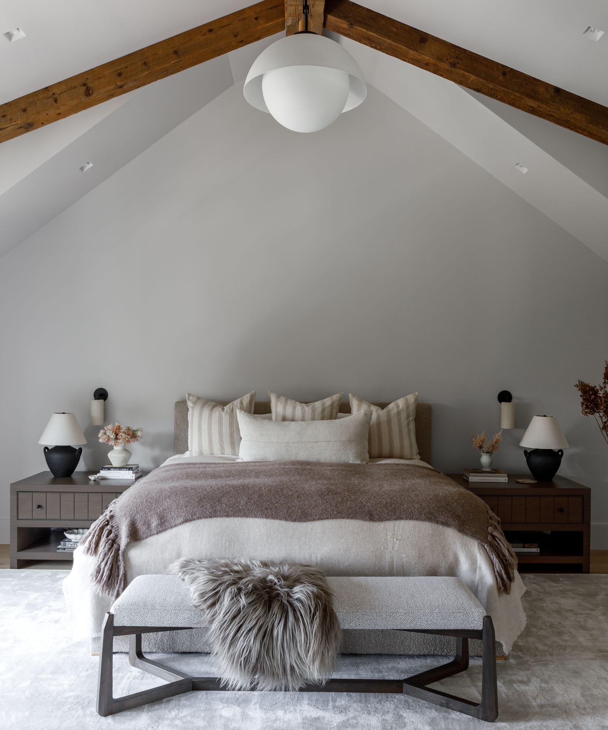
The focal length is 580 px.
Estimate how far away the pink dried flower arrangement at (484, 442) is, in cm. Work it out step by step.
Edges: (471, 438), (501, 438)
Real span: about 21.0 cm
Apparent span = 501 - 471 = 30 px
Distance from the camera = focal length * real span / apparent span = 580 * 21.0 / 30 = 406.0 cm
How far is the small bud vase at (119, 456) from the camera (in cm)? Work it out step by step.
Edges: (107, 454), (131, 454)
Real span: about 16.6 cm
Apparent span = 131 - 107 = 24 px
Distance from the camera = focal length * real span / apparent span = 580 * 16.6 / 24 = 401.2 cm
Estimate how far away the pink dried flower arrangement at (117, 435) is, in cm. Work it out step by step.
Edges: (99, 431), (140, 439)
Real span: about 28.1 cm
Apparent span = sqrt((140 - 99)^2 + (439 - 431)^2) = 42 px
Distance from the camera = focal length * real span / apparent span = 580 * 28.1 / 42 = 388.0 cm
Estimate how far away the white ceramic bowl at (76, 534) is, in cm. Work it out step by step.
Edges: (64, 531), (87, 531)
Real span: about 14.7 cm
Apparent span = 87 - 64 = 23 px
Distance from the camera = focal length * real span / apparent span = 580 * 14.7 / 23 = 370.7 cm
